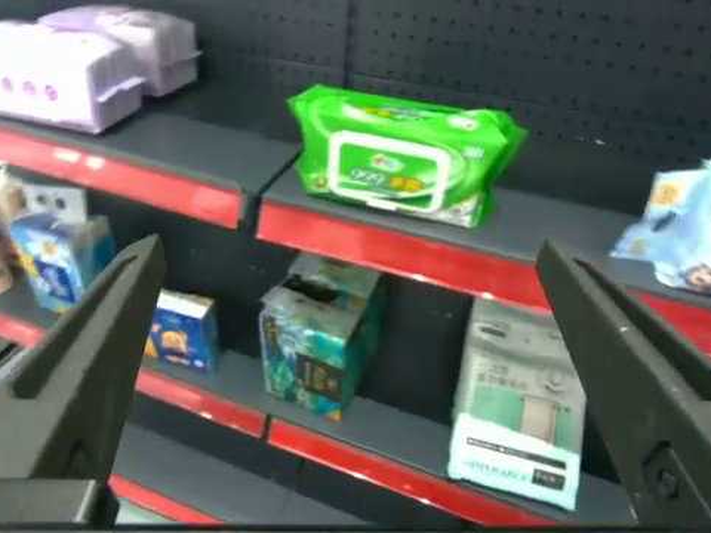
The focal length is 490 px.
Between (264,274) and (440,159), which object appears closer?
(440,159)

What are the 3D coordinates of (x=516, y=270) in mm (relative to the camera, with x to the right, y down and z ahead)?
(148, 4, 464)

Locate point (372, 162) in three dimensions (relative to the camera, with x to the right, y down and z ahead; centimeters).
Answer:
(1.5, -9.8, 46.5)

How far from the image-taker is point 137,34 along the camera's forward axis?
62.2cm

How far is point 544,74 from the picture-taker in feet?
2.08

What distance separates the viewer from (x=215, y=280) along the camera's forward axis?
2.923 feet

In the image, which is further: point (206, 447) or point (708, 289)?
point (206, 447)

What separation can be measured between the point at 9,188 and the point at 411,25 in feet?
2.43

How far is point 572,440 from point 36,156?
2.621ft

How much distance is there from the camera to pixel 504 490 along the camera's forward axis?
0.69 meters

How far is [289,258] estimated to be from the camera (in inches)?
33.50

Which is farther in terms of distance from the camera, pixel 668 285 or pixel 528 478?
pixel 528 478

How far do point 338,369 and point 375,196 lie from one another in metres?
0.28

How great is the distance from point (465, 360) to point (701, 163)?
1.294ft

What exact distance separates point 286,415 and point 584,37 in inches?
25.18

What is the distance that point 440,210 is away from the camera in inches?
19.20

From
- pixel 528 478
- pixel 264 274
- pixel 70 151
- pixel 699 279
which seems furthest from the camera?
pixel 264 274

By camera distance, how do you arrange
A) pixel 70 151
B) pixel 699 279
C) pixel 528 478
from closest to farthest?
1. pixel 699 279
2. pixel 70 151
3. pixel 528 478

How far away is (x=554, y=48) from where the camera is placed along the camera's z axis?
61.6 cm

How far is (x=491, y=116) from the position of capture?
18.29 inches

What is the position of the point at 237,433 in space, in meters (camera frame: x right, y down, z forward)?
(-0.262, 0.371, 1.057)

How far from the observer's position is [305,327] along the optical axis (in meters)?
0.65

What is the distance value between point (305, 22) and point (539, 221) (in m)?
0.42
